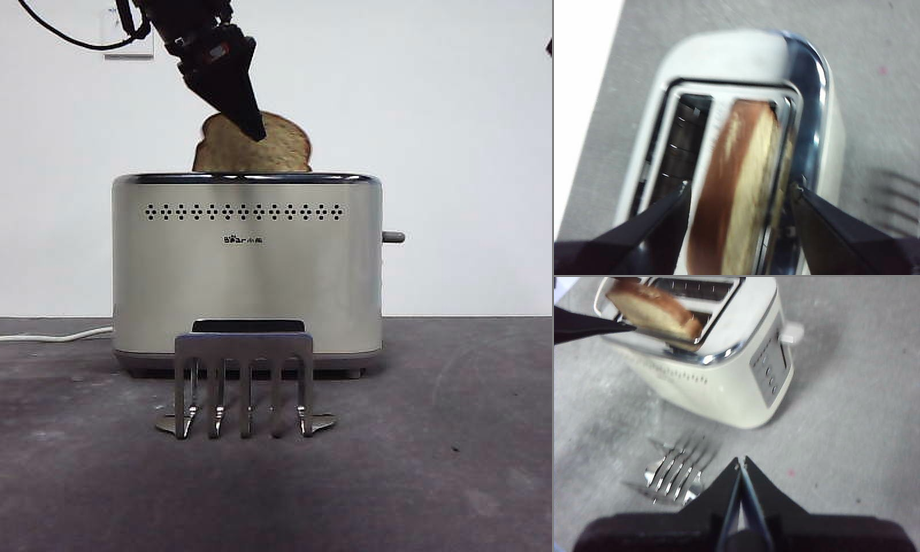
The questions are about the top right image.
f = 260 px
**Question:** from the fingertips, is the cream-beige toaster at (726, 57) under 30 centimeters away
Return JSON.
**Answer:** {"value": true}

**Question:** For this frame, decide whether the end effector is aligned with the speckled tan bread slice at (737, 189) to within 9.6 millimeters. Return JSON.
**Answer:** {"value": false}

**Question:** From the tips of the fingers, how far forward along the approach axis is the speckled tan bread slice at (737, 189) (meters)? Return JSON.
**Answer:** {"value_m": 0.033}

